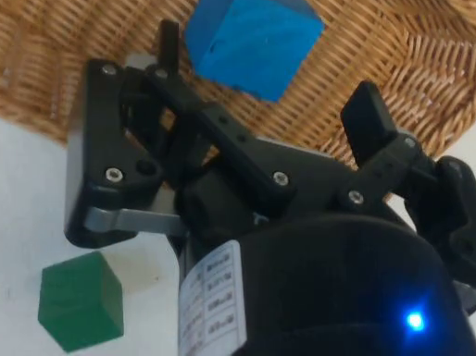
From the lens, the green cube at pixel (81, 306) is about 0.418m away.
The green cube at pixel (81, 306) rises 0.050m from the work surface.
